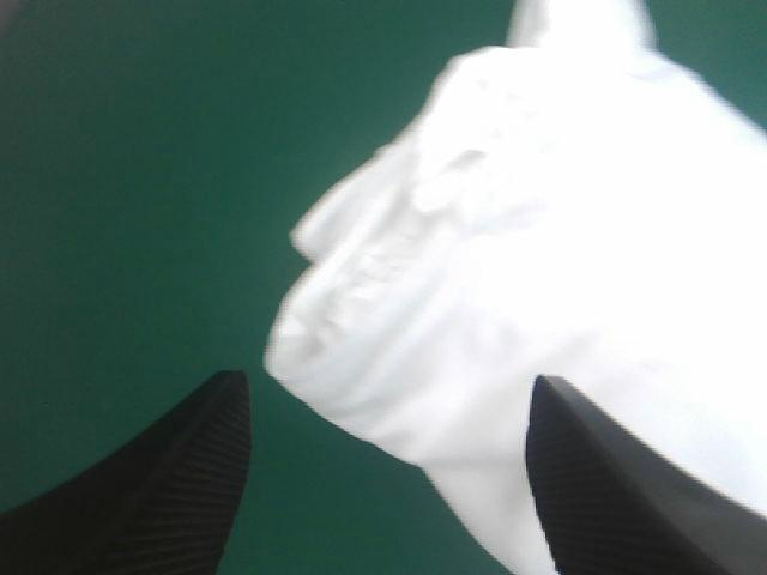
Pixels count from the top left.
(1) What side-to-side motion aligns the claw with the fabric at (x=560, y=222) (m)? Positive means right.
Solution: 0.072
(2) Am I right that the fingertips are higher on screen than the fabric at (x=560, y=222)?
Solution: no
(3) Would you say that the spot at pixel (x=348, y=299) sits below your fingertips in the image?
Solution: no
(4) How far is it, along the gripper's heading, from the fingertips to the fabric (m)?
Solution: 0.133
